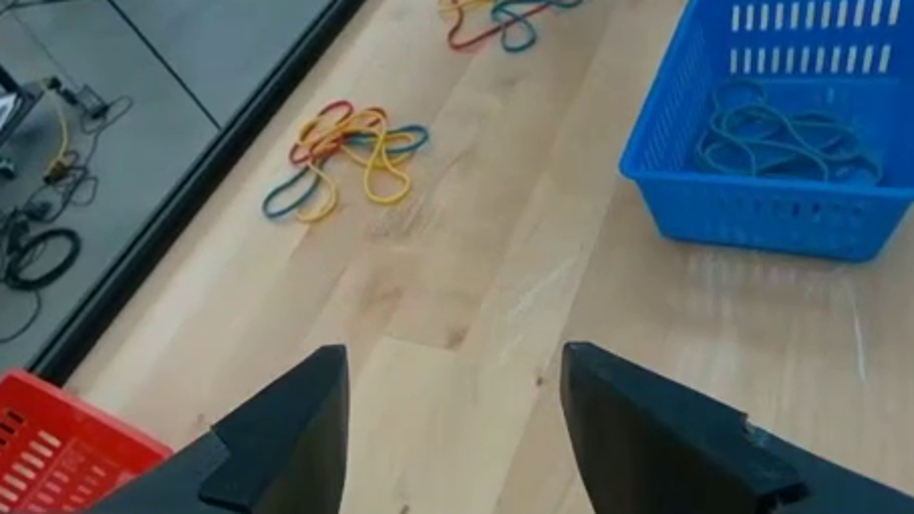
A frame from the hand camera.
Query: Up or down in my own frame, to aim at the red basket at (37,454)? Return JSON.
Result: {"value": "down"}
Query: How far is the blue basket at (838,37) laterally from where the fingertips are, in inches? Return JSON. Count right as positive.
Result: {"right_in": 8.7}
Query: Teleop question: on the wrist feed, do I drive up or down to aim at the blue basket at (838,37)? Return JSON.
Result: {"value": "up"}
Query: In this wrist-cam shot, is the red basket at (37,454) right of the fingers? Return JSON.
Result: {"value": false}
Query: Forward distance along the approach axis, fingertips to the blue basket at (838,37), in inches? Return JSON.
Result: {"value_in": 10.2}
